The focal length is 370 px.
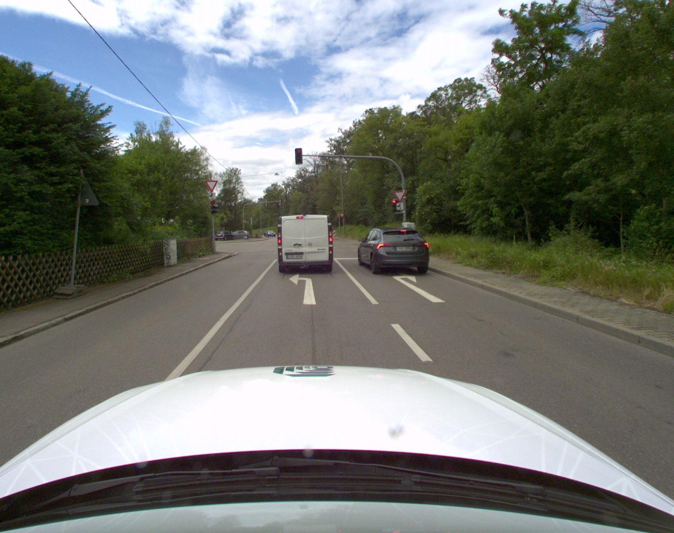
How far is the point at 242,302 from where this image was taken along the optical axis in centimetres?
738

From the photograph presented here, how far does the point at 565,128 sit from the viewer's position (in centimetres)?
1554

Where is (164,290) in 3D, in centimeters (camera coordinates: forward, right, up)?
(943, -462, -64)

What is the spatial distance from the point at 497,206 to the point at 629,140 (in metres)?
8.29

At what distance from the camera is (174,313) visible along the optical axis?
6.53 m

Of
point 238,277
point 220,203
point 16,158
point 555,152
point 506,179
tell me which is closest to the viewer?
point 16,158

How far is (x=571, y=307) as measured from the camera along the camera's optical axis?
642 cm

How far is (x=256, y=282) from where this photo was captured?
1018 cm

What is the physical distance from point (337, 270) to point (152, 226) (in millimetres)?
9846

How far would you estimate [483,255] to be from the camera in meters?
12.2

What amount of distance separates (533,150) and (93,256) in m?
17.6

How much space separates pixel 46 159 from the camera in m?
7.35

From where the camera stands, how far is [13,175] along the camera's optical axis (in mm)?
6349

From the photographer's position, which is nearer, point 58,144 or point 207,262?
point 58,144

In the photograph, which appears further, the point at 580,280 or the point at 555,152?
the point at 555,152

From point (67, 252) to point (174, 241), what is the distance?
6.39 metres

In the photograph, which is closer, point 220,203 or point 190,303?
point 190,303

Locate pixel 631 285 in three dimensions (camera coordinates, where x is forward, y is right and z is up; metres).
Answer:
(7.17, 5.16, -0.29)

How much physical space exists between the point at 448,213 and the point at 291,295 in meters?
20.9

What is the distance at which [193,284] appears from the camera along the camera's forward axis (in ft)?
34.2

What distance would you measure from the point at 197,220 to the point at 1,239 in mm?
15421

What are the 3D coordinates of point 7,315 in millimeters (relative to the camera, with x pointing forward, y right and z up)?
(6280, -6093, -902)

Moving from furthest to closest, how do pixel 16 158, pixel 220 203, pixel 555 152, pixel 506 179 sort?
pixel 220 203
pixel 506 179
pixel 555 152
pixel 16 158
